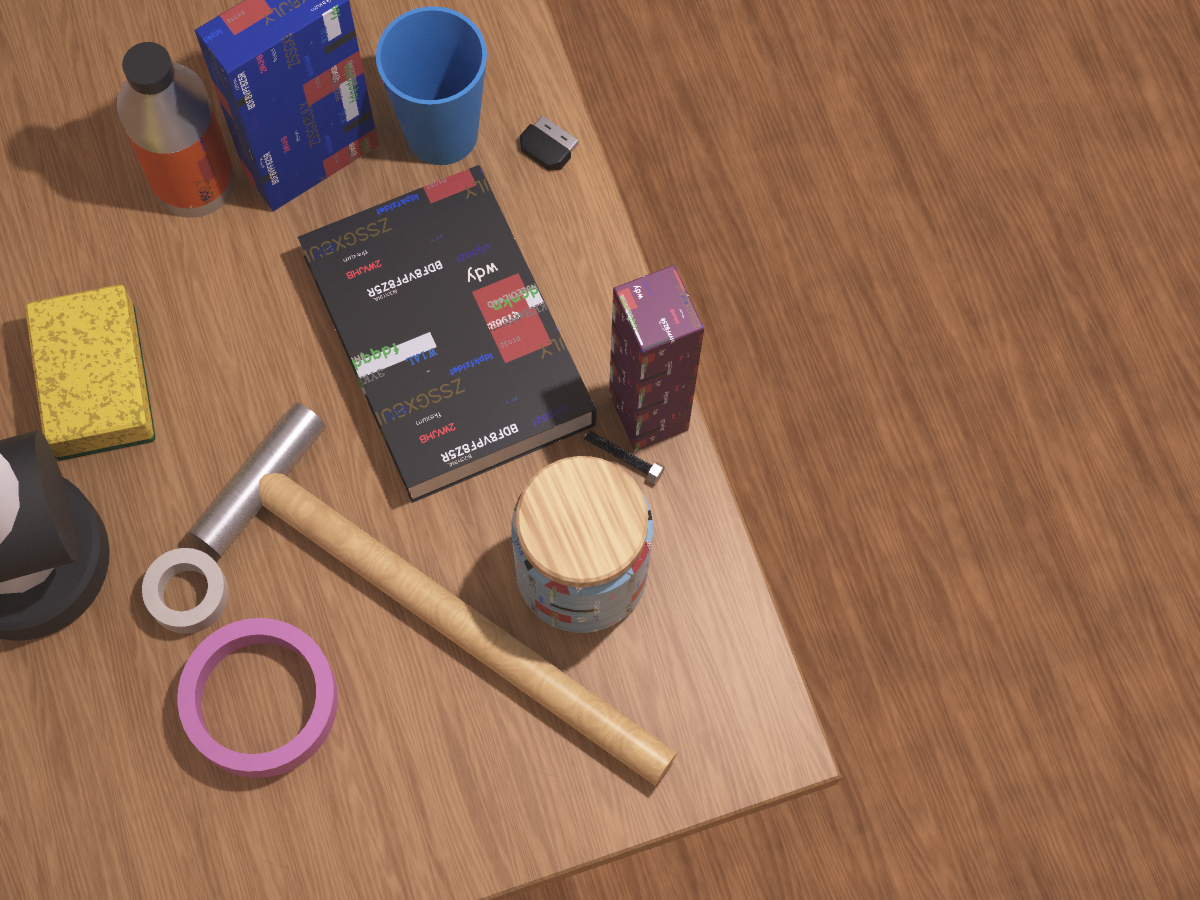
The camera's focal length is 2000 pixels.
- What's the depth of the box located at x=654, y=356 in this frame? Give it in metres. Format: JSON
- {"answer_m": 1.17}
- Not the pixel distance, the real one: how far is the spot at pixel x=253, y=580 from the box located at x=654, y=356? Give it in metres. Format: JSON
- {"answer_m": 0.32}
- How far is the hammer located at x=413, y=589 from me, looking through this camera? Give it in metres. Format: JSON
- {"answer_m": 1.27}
